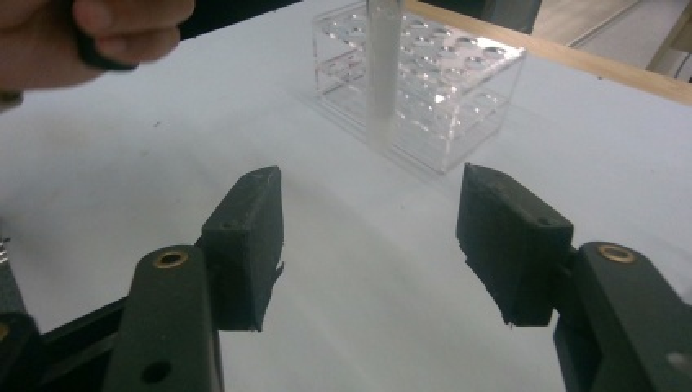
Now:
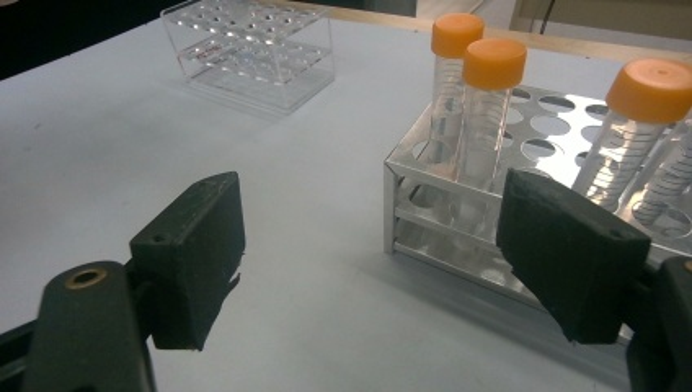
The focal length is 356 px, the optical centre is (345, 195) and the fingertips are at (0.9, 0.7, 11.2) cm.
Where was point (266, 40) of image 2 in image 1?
[449, 83]
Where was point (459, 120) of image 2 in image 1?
out of view
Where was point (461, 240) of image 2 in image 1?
out of view
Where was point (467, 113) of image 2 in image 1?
out of view
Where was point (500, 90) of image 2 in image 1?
out of view
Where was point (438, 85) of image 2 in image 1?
out of view
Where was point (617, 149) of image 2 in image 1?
out of view
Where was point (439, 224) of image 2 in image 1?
out of view
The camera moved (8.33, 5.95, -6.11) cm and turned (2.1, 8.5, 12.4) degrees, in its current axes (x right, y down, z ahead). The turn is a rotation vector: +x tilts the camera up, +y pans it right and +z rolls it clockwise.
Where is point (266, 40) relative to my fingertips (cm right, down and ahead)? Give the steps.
Same point in image 1: (449, 83)
Lens distortion: small
With the camera's turn undone = (449, 83) rotated by (-2.1, -8.5, -12.4) degrees = (369, 87)
Disparity in x = 369 - 266 = 103 px
Pixels from centre = 369 - 345 = 24 px
Depth = (focal length * move right - pixels from centre * move ahead) / disparity = (356 * 8.33 - 24 * (-6.11)) / 103 = (2965.48 - (-146.64)) / 103 = 3112.12 / 103 = 30.2 cm
Right of the camera = (x - centre x) * depth / focal length = (266 - 345) * 30.2 / 356 = -6.7 cm
Down from the camera = (y - centre y) * depth / focal length = (40 - 195) * 30.2 / 356 = -13.1 cm
From the fingertips = (right, down, depth) - fingertips = (-6.7, -13.1, 30.2) - (0.9, 0.7, 11.2) = (-7.6, -13.8, 19.0) cm
Between the fingers? no
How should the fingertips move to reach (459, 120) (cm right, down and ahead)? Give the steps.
Same point in image 1: out of view, so can't triangulate
Estimated depth: about 17.0 cm
Right of the camera = (x - centre x) * depth / focal length = (459 - 345) * 17.0 / 356 = 5.4 cm
Down from the camera = (y - centre y) * depth / focal length = (120 - 195) * 17.0 / 356 = -3.6 cm
From the fingertips = (right, down, depth) - fingertips = (5.4, -3.6, 17.0) - (0.9, 0.7, 11.2) = (4.5, -4.3, 5.8) cm
Between the fingers? no
